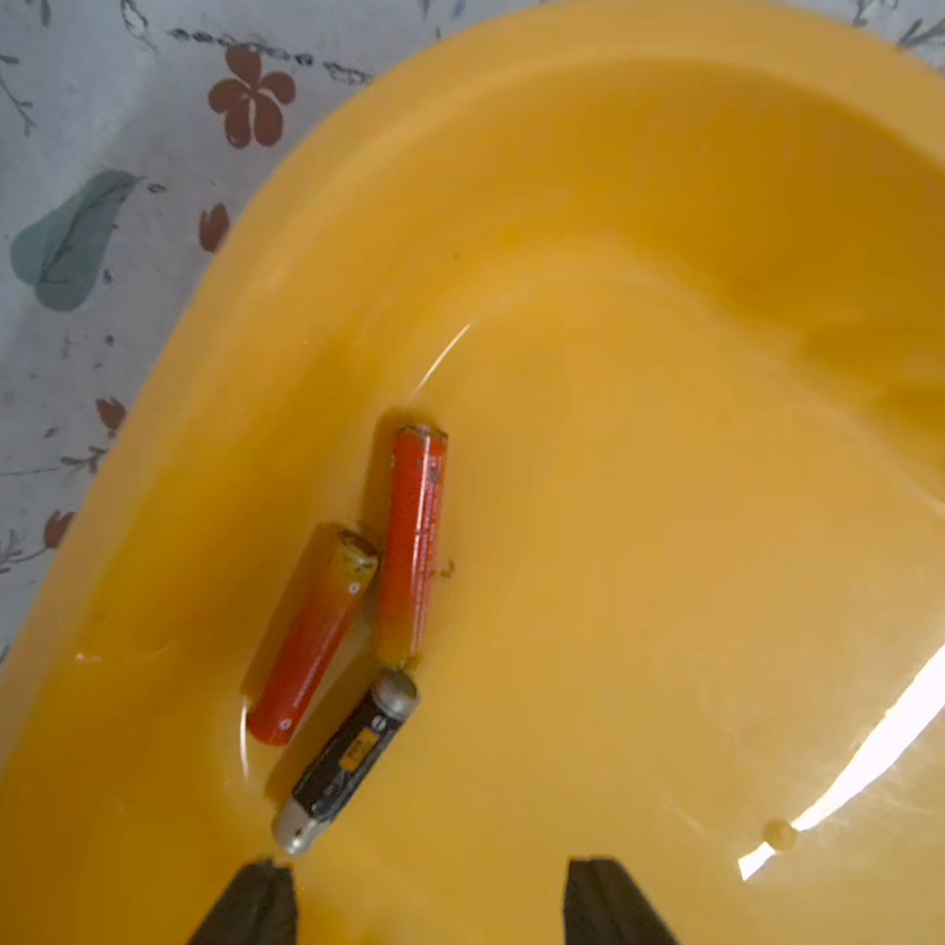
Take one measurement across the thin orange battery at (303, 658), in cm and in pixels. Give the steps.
True span ~ 4.5 cm
Edge pixels: (263, 742), (363, 538)
Span in pixels = sqrt((363 - 263)**2 + (742 - 538)**2) = 227 px
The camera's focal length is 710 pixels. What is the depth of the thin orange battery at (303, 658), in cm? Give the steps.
Distance = focal length * true span / span in pixels = 710 * 4.5 / 227 = 14.1 cm
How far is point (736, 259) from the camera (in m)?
0.113
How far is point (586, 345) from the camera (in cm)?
12.7
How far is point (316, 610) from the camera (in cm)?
13.8
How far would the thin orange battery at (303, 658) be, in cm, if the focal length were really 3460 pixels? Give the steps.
Distance = focal length * true span / span in pixels = 3460 * 4.5 / 227 = 68.6 cm
